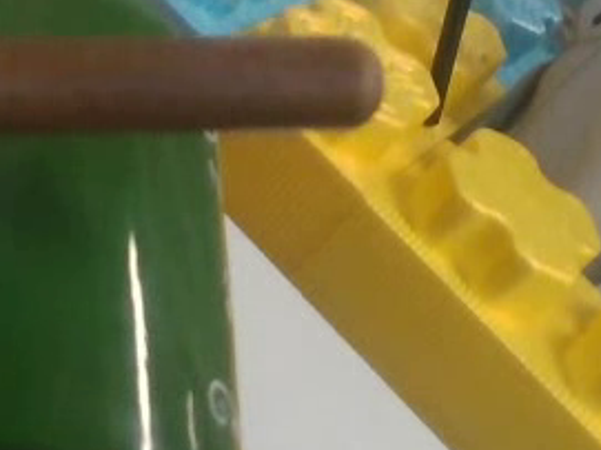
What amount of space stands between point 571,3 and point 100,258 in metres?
1.23

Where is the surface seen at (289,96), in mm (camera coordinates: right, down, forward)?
(-1, -13, 133)

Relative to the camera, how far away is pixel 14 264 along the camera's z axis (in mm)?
148

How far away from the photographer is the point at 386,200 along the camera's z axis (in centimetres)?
93.9

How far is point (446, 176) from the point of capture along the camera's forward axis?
93.7 cm

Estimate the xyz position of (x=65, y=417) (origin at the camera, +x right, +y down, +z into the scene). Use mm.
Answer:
(-25, 21, 141)

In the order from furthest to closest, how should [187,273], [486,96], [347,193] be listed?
[486,96]
[347,193]
[187,273]

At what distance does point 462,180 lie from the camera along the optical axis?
3.062ft

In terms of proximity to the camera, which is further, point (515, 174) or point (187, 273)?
point (515, 174)

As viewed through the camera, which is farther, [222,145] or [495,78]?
[495,78]

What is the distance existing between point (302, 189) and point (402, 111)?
9.3 cm

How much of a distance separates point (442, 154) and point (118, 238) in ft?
2.66

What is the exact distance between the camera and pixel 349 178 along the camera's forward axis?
0.93 meters

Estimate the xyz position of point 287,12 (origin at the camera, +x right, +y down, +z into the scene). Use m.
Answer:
(-0.010, -0.153, 0.970)

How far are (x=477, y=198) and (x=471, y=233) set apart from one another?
2.4 cm

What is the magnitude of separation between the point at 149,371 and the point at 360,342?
823 millimetres

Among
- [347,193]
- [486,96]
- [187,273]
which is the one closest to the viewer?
[187,273]

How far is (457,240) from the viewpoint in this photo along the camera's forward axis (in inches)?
36.59

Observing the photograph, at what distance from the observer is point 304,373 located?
1.931 ft

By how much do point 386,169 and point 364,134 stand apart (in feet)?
0.11

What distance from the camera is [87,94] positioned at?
13.0cm

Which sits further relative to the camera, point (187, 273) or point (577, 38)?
point (577, 38)

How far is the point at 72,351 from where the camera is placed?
0.15 m
